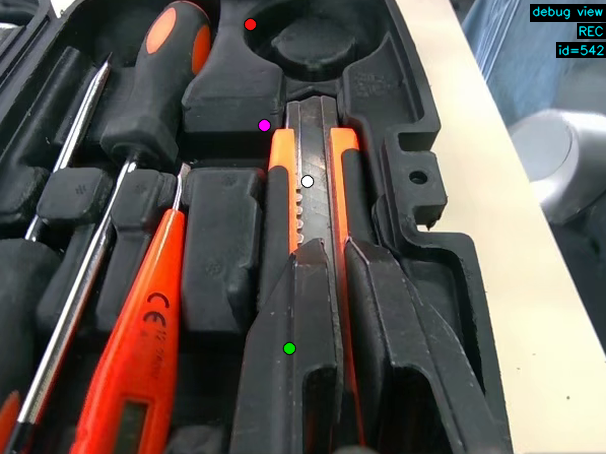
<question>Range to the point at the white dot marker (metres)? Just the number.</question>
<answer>0.119</answer>
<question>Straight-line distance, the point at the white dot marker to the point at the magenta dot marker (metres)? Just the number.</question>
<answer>0.032</answer>
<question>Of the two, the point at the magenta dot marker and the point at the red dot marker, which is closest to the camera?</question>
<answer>point at the magenta dot marker</answer>
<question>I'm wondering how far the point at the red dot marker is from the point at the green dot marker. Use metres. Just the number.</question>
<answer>0.154</answer>
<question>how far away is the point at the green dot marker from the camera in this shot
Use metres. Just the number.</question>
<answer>0.060</answer>
